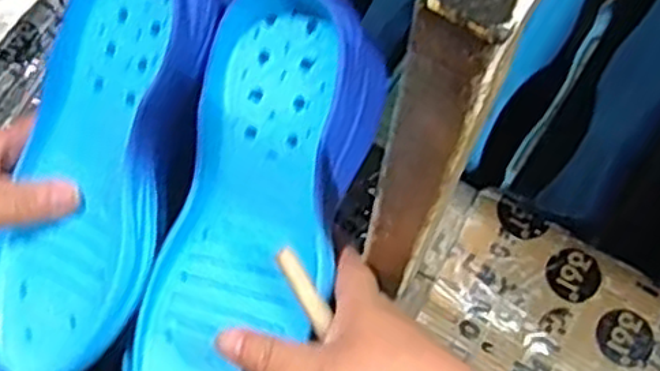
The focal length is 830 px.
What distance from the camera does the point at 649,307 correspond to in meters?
0.526

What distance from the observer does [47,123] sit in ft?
1.424

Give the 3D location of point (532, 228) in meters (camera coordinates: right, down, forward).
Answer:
(0.129, 0.027, 0.541)

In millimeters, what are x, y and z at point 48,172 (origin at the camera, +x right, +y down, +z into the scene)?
(-154, -7, 442)

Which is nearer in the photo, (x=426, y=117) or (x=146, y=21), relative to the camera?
(x=426, y=117)

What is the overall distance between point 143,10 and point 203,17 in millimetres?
37

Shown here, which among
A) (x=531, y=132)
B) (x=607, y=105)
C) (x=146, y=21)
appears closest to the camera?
(x=146, y=21)

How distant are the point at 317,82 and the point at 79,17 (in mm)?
130

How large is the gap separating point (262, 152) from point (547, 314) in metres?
0.217

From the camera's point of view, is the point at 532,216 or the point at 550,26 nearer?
the point at 532,216

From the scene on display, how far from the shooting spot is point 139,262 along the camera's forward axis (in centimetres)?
42.1

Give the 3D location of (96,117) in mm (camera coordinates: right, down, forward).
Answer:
(-125, -36, 433)

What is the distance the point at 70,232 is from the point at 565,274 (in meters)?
0.302

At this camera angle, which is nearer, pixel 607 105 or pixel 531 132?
pixel 607 105

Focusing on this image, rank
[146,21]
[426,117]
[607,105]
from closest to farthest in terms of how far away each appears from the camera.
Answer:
[426,117], [146,21], [607,105]

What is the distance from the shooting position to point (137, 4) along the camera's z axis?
418mm

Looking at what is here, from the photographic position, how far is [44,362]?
42.6cm

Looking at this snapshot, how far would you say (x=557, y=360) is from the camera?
512 millimetres

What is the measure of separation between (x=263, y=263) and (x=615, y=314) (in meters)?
0.231

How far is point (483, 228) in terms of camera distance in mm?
536

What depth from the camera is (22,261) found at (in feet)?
1.458

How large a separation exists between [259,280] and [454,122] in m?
0.204

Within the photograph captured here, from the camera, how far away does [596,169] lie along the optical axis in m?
0.604
